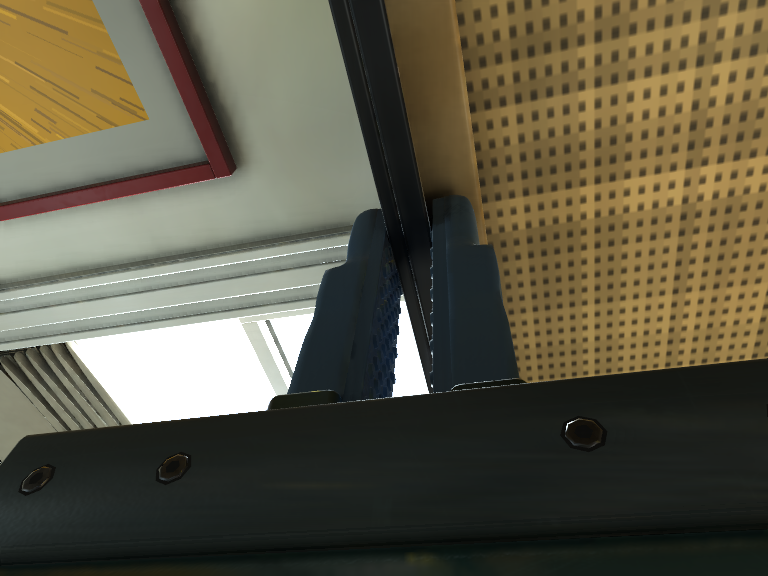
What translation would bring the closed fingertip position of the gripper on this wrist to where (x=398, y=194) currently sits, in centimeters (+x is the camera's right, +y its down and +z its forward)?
(-0.6, -0.7, -2.5)

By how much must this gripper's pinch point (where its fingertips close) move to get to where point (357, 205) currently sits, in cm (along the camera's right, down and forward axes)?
(-5.1, -11.2, 65.6)

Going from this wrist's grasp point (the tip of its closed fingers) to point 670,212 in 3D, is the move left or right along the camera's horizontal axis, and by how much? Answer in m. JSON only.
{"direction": "right", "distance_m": 0.073}

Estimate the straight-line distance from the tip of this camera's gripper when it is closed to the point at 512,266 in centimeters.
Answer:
3.5

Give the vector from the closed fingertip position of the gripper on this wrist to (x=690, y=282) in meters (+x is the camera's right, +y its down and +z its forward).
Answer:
(0.086, 0.014, 0.011)

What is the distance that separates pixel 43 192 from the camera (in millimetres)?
824

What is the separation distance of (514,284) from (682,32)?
8.0 cm

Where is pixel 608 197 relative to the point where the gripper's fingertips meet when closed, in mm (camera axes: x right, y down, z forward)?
(54, -10, -3)

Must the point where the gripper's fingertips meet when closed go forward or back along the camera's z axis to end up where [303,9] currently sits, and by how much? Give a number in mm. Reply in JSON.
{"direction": "forward", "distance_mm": 503}

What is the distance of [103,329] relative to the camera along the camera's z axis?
3.174ft

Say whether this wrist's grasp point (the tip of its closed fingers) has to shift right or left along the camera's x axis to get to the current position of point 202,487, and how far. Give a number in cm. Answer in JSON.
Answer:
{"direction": "left", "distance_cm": 3.2}

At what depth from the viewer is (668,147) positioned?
0.139 m

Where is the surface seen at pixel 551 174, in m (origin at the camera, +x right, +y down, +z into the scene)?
(0.047, -0.032, 0.146)

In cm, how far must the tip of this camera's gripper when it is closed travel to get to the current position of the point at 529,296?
4.7

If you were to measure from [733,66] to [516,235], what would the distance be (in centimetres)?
6.7

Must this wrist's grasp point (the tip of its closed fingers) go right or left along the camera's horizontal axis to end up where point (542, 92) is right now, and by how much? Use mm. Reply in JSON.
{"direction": "right", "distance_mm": 31}

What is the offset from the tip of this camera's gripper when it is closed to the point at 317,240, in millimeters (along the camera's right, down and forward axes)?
(-115, -59, 667)

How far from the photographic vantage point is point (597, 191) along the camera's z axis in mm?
148

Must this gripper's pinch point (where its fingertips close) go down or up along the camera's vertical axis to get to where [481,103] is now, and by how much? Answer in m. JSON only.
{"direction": "up", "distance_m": 0.032}

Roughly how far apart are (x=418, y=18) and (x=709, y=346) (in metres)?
0.143
